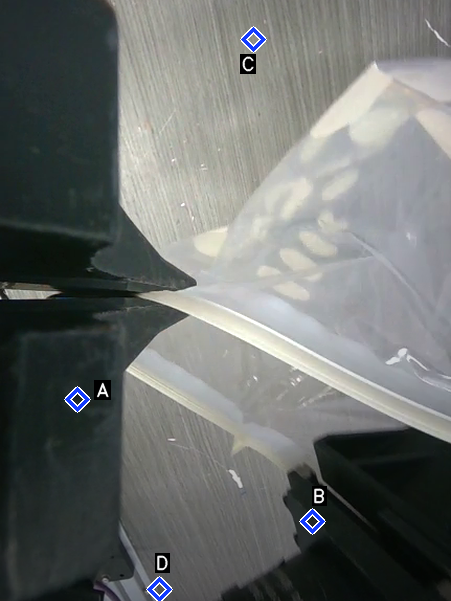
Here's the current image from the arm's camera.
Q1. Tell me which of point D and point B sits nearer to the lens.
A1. The nearer one is point B.

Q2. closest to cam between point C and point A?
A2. Point A, I think.

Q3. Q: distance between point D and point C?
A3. Straight line: 65.1cm.

